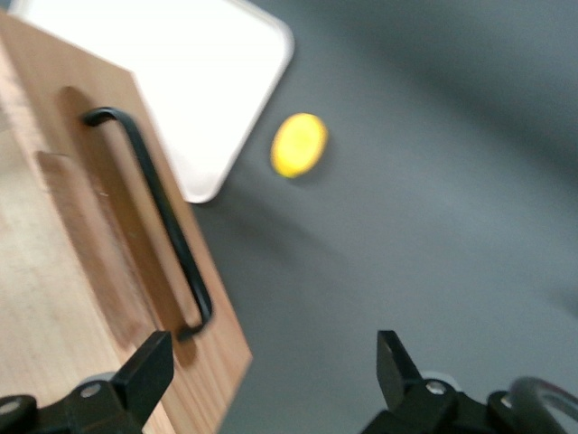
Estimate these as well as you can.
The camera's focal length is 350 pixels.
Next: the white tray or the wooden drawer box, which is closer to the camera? The wooden drawer box.
